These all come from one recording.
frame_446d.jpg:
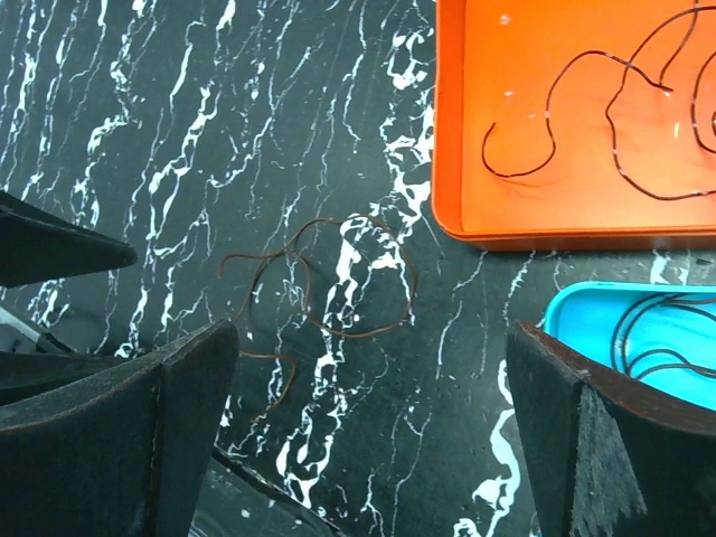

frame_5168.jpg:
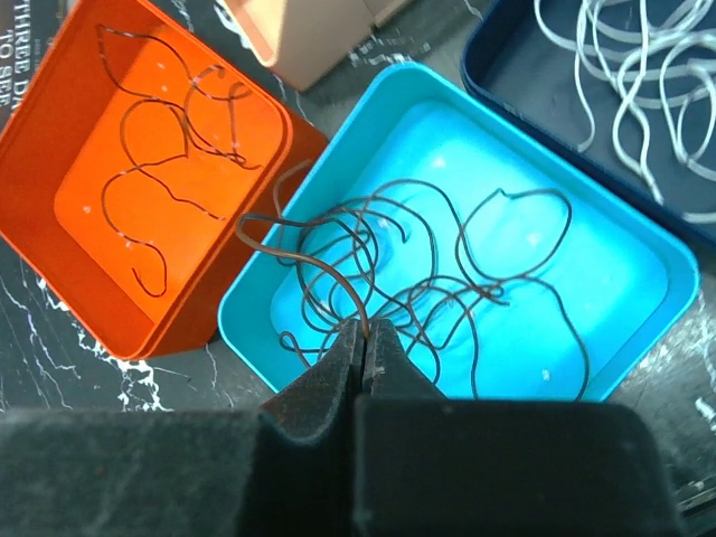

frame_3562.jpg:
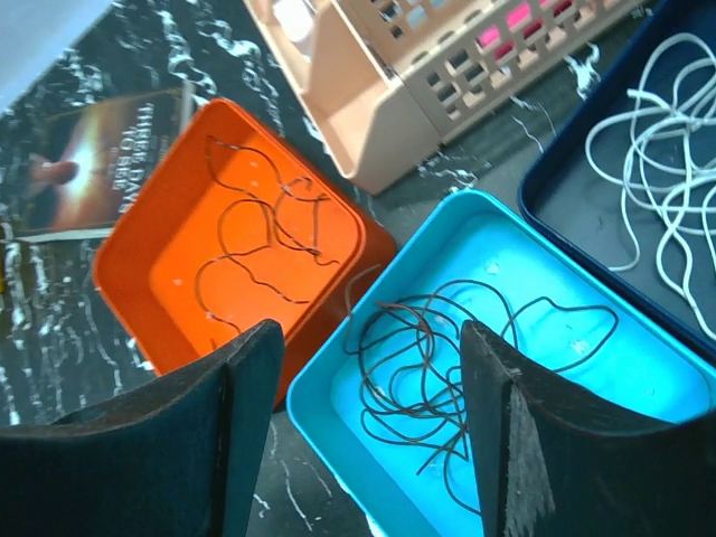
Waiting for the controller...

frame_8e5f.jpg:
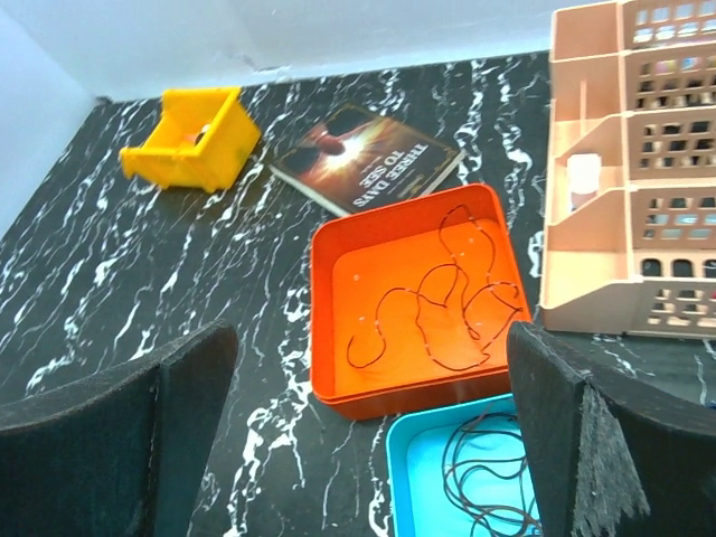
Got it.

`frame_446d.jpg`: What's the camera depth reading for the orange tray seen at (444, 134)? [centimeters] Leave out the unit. 27.5
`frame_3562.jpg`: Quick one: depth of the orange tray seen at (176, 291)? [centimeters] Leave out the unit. 44.0
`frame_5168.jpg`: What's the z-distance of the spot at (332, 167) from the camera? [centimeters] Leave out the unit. 27.1
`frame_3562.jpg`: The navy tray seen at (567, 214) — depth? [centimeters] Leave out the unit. 30.1
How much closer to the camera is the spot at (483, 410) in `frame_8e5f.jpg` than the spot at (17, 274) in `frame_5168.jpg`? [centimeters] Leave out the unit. 6.3
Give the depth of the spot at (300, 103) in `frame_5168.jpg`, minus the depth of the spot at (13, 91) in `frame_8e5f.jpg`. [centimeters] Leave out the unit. -51.3
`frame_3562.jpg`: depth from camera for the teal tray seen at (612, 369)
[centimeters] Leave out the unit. 27.8
